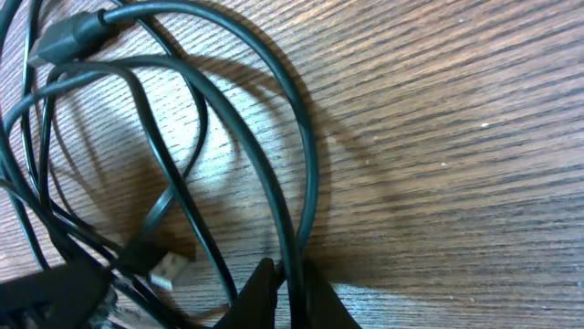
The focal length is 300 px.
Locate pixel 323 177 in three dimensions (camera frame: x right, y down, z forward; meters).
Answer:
(0.010, 0.004, 0.091)

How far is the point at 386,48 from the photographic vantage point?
0.076 meters

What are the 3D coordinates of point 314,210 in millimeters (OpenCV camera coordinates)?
(8, 15, 92)

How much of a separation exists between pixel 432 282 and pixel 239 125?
0.073m

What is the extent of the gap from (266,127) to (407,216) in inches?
1.95

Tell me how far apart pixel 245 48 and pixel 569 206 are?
0.306 ft

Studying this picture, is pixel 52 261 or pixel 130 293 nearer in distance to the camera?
pixel 130 293

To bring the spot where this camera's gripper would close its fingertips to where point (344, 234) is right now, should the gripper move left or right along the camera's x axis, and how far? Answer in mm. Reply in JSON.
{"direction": "right", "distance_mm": 17}

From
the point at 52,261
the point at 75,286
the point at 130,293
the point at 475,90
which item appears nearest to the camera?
the point at 475,90

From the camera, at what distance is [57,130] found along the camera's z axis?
140 mm

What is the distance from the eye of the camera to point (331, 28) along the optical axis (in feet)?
0.262

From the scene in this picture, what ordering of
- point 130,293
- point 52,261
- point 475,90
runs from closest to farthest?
point 475,90, point 130,293, point 52,261

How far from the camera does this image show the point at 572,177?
0.066 m

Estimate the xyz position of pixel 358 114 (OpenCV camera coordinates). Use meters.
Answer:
(0.019, -0.014, 0.082)

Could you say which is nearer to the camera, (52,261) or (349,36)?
(349,36)

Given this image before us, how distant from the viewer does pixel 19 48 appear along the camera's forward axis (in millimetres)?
138

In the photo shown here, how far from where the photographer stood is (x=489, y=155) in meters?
0.072

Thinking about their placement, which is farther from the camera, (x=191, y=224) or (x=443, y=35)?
(x=191, y=224)

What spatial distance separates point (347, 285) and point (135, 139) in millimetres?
99

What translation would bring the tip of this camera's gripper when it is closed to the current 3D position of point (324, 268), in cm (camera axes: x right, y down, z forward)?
(1.2, 0.0, 0.3)

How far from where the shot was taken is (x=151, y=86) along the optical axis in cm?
11.1

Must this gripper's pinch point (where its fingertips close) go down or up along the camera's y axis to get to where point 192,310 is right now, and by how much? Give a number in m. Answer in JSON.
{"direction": "down", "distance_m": 0.030}

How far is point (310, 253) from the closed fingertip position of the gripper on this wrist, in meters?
0.010

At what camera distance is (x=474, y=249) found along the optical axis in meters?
0.078

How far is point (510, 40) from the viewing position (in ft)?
0.214

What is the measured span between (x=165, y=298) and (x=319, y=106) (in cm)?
11.4

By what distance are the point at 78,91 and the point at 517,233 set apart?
0.546 ft
